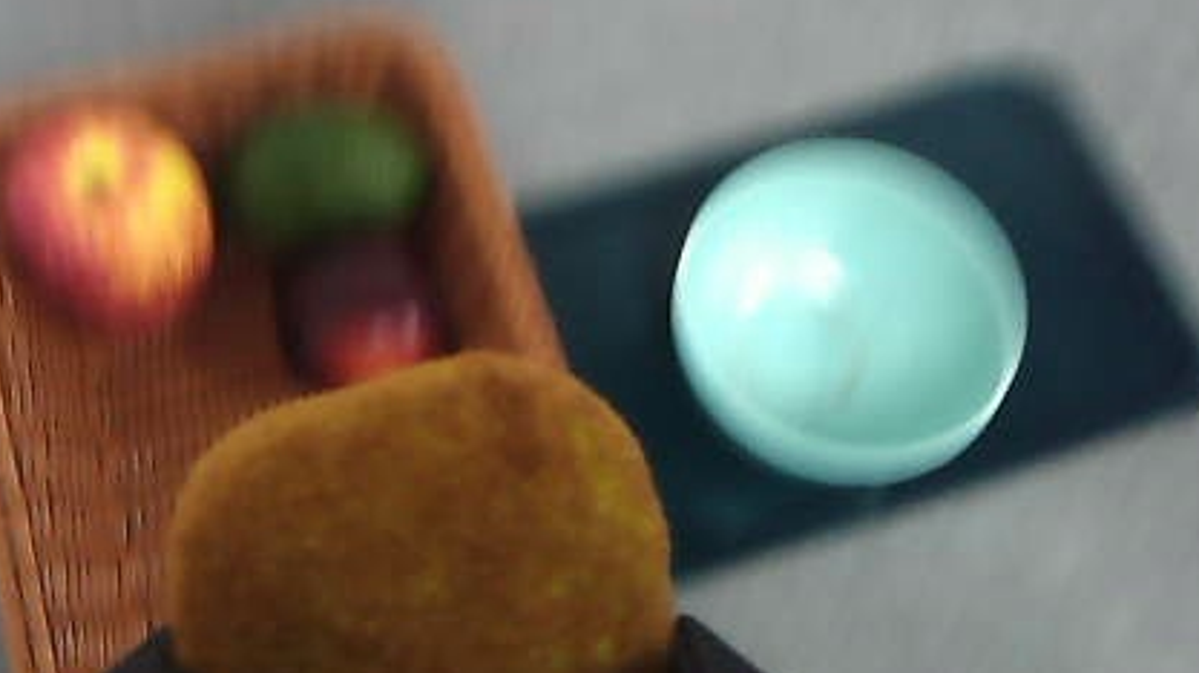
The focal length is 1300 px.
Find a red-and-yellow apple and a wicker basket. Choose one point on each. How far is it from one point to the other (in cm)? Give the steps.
Red-and-yellow apple: pixel (104, 199), depth ~ 44.4 cm
Wicker basket: pixel (90, 424), depth ~ 47.6 cm
Offset across the image ~ 7.9 cm
Depth offset = 47.6 - 44.4 = 3.2 cm
Distance = sqrt(offset across the image**2 + depth offset**2) = sqrt(7.9**2 + 3.2**2) = 8.5 cm
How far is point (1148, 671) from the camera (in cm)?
47.7
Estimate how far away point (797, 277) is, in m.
0.520
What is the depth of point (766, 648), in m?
0.478
